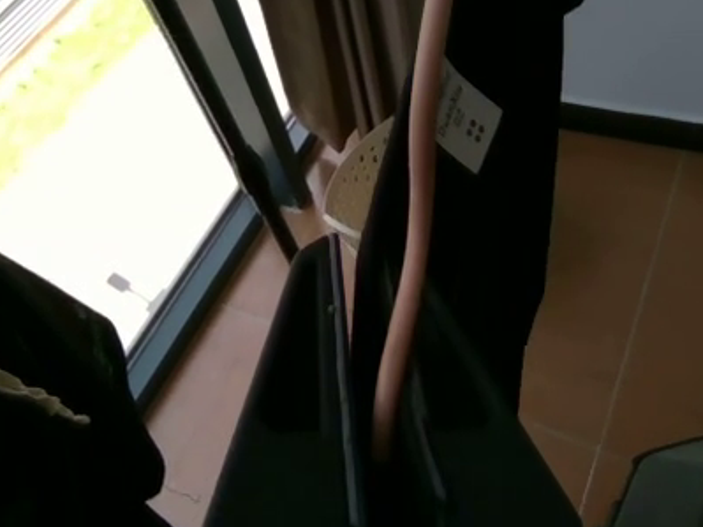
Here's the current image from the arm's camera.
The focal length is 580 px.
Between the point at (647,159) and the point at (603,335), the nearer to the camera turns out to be the point at (603,335).
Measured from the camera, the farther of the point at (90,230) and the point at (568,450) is the point at (90,230).
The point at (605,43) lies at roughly 4.5 ft from the camera.
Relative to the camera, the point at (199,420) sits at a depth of 4.5 ft.
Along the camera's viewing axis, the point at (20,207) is 4.1 ft out.
